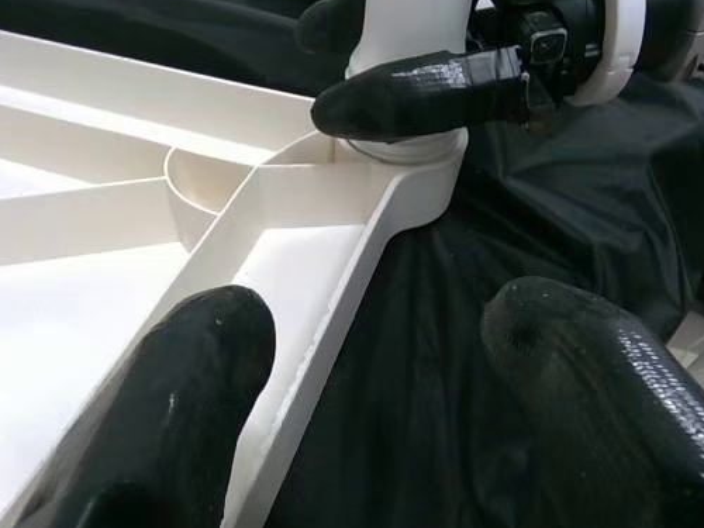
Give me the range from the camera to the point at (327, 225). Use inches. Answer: 8.7 inches
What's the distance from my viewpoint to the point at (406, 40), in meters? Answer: 0.191 meters
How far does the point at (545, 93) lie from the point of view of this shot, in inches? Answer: 7.6 inches
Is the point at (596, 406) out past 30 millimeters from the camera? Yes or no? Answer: yes
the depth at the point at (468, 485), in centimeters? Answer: 16.5 centimeters
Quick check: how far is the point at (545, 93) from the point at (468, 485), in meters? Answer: 0.128 meters
